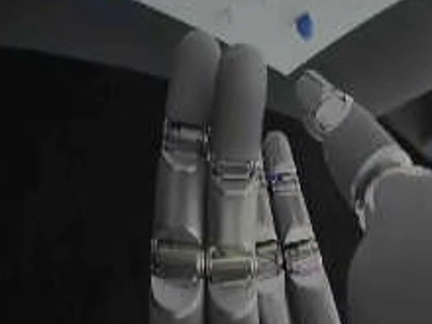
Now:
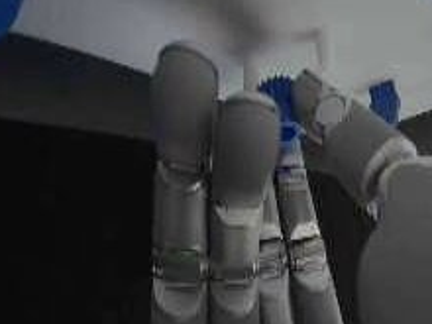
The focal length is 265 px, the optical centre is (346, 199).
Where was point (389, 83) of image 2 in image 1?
[304, 14]
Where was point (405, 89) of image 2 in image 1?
[317, 18]
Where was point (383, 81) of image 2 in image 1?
[301, 14]
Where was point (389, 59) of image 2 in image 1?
out of view
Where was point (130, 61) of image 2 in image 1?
[171, 13]
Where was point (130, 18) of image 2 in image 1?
out of view
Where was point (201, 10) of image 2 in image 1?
out of view
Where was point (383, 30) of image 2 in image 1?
out of view
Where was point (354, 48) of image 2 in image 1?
out of view
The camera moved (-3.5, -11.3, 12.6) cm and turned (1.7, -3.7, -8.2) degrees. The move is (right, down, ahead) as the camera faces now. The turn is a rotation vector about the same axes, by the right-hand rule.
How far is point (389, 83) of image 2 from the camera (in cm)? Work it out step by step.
Same point in image 1: (304, 14)
Lens distortion: too large to triangulate
Estimated depth ~ 17.2 cm
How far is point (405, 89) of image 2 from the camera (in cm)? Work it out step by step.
Same point in image 1: (317, 18)
Lens distortion: too large to triangulate
Estimated depth ~ 18.9 cm
